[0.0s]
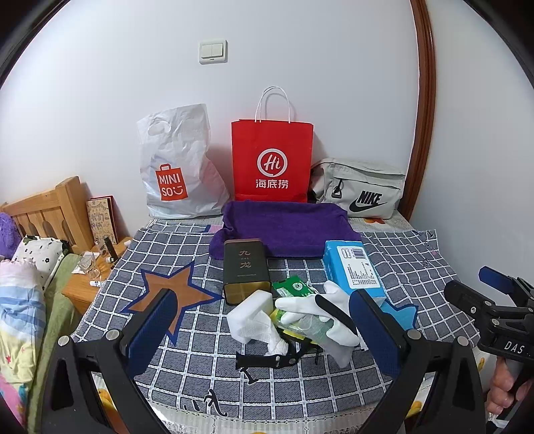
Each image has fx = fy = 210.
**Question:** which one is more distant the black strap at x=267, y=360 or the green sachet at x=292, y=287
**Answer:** green sachet

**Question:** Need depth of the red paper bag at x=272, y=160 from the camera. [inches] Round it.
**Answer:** 22

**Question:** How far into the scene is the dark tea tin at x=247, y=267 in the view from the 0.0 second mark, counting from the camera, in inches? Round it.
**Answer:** 14

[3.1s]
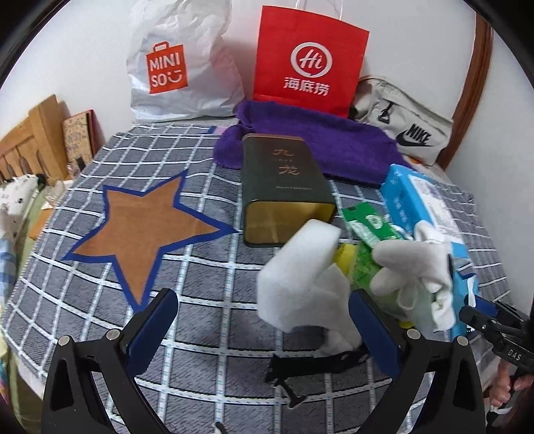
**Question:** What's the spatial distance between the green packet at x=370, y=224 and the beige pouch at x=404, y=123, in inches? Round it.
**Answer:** 16

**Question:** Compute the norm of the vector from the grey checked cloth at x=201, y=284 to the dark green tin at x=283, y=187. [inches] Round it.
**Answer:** 4

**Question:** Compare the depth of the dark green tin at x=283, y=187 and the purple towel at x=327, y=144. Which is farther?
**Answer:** purple towel

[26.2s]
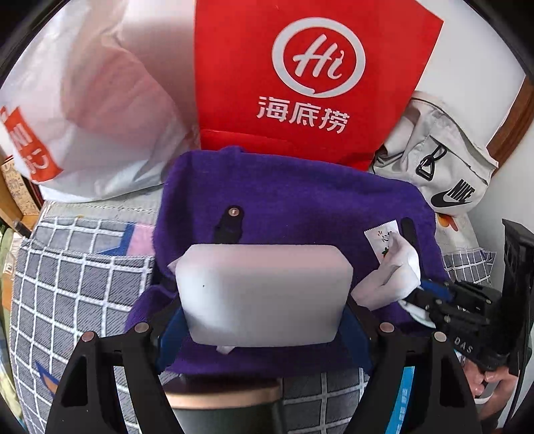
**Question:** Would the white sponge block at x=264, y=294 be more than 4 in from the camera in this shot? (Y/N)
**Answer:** N.

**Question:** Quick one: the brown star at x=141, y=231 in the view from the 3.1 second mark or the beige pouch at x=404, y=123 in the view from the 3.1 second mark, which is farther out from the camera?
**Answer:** beige pouch

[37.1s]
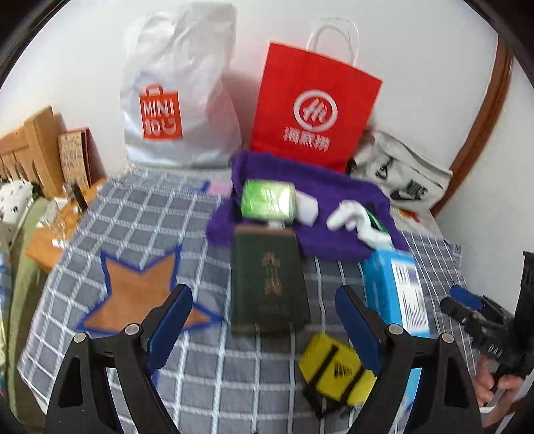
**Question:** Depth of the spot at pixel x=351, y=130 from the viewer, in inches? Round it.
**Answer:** 14

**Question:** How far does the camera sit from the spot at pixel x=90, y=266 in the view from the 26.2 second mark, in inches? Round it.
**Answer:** 6

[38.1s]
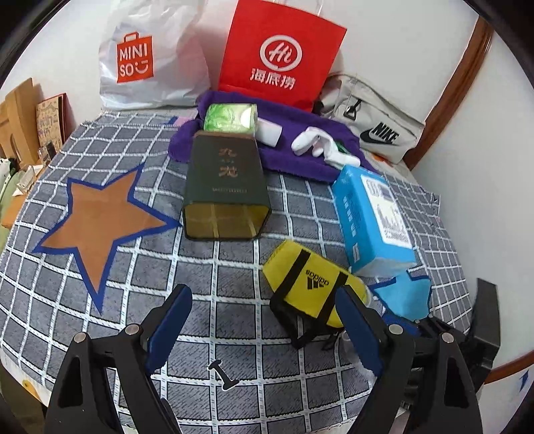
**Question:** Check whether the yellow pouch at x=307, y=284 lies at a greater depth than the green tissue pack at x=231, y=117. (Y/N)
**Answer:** N.

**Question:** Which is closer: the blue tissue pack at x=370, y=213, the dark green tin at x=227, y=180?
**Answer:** dark green tin

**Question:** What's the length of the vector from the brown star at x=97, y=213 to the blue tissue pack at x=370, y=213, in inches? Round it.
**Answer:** 13

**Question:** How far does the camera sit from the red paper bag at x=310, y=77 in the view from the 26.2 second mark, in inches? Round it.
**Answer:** 6

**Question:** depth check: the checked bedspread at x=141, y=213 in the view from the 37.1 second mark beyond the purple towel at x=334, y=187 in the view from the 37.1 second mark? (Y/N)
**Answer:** N.

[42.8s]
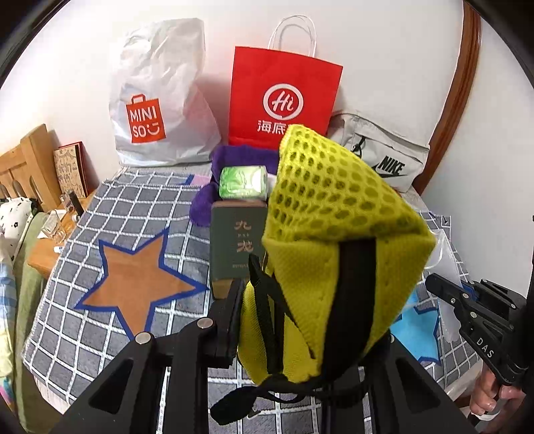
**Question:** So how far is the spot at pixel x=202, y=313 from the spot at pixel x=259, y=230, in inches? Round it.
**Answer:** 5

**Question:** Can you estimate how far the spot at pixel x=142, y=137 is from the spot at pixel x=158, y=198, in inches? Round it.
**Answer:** 5

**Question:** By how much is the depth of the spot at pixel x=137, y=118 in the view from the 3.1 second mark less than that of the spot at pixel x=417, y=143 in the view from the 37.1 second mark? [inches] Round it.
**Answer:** 5

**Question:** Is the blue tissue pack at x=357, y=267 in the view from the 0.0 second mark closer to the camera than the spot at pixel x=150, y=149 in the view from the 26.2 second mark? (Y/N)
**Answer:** N.

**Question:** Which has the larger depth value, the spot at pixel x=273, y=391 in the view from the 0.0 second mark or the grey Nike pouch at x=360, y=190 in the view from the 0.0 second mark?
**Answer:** grey Nike pouch at x=360, y=190 in the view from the 0.0 second mark

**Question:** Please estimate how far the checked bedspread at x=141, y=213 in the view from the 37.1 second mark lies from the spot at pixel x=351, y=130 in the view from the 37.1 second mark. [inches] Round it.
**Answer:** 17

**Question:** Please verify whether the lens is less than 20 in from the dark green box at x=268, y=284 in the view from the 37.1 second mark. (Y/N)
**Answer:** Y.

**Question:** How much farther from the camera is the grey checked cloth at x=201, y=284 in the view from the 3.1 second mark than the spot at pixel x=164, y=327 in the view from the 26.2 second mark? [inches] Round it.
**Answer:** 4

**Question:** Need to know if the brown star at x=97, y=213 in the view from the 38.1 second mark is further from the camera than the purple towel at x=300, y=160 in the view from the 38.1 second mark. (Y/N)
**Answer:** N.

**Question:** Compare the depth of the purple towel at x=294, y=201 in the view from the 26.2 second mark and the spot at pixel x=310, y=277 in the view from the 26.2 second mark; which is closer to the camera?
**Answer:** spot at pixel x=310, y=277 in the view from the 26.2 second mark

